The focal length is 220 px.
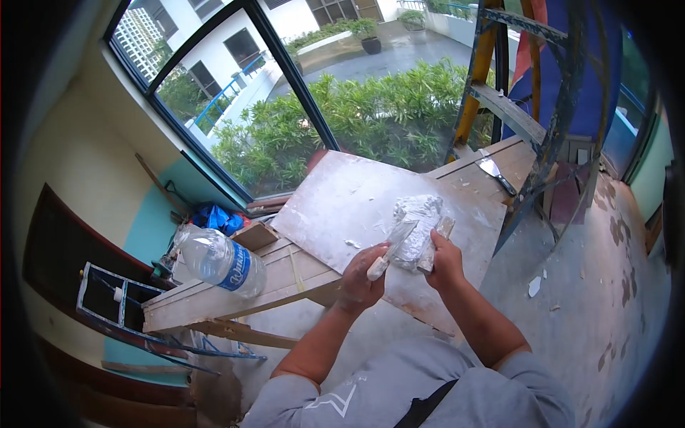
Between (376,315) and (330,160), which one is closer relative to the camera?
(330,160)

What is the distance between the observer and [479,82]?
0.574m

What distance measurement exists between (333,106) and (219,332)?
187.7 cm

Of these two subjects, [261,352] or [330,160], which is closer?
[330,160]

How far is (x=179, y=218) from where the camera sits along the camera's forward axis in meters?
1.770

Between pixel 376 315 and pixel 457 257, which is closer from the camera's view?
pixel 457 257

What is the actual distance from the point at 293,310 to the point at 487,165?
59.99 inches

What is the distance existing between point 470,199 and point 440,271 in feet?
1.194

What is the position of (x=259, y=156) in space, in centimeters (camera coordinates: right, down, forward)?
(-93.5, -64.0, 214.7)

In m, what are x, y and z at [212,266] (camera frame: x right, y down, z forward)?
(-0.452, 0.168, 0.620)

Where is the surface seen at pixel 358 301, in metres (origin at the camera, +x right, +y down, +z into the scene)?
(0.020, 0.152, 0.368)

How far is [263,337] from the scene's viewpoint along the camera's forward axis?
878mm

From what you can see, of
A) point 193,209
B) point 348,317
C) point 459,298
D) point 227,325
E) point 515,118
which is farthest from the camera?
point 193,209

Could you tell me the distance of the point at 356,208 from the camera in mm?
746

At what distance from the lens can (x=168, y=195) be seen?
5.685 feet

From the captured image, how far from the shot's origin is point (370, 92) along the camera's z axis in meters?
1.778

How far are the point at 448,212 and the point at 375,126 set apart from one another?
140.8 cm

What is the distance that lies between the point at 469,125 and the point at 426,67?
4.697ft

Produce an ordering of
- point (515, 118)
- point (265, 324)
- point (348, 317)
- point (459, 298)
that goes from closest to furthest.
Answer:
point (459, 298), point (348, 317), point (515, 118), point (265, 324)

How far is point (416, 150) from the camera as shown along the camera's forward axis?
176.1 centimetres

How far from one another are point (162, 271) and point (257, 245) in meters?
1.602

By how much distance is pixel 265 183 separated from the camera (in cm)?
226.6

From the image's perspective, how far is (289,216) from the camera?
820 mm
